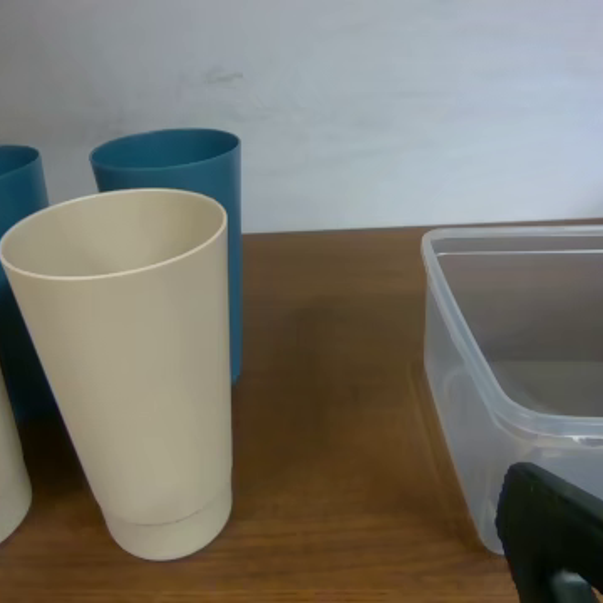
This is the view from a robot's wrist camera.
With columns numbered from the left edge, is the column shift that would bring the container located at x=538, y=290 to the centre negative or positive?
Negative.
To centre the blue cup located at x=181, y=168 in a zoomed-in view, which direction should the view window pan, right or left?
Left.
Would the NumPy slice img[:, :img.shape[1] // 2] include the part of the container located at x=538, y=290?
No.
